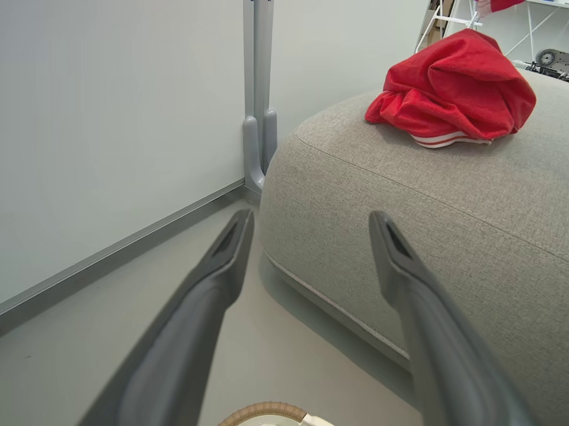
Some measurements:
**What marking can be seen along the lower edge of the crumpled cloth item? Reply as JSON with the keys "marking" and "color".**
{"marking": "stripes", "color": "white"}

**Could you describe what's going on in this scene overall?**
Two dark gripper fingers reach into view above a plain grey floor, with a rounded grey upholstered seat on the right and a crumpled red cloth item lying on top of it. Pale panels and a grey upright post stand behind. Part of a round, pale object with a tan rim peeks in at the bottom edge.

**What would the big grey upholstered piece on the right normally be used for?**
It is normally used for sitting or lounging on.

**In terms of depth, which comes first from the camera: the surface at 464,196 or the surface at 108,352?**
The surface at 464,196 is closest.

